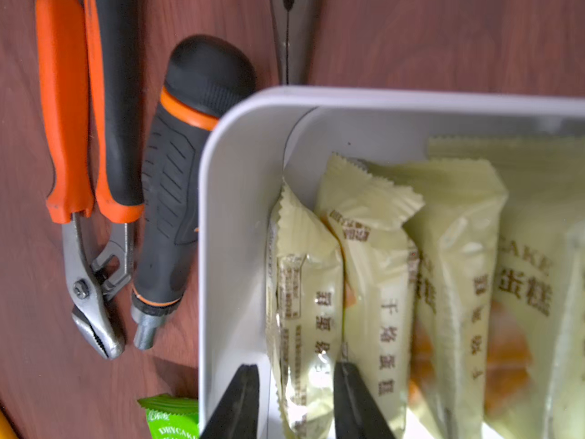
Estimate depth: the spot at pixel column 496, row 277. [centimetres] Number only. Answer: 8.3
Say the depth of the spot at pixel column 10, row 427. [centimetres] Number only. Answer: 30.3
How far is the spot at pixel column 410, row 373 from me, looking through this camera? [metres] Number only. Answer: 0.093
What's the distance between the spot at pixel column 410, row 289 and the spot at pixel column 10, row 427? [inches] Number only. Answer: 16.1
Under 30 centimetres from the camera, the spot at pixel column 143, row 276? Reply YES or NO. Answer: YES.
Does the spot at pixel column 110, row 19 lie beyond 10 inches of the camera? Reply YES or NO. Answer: NO.
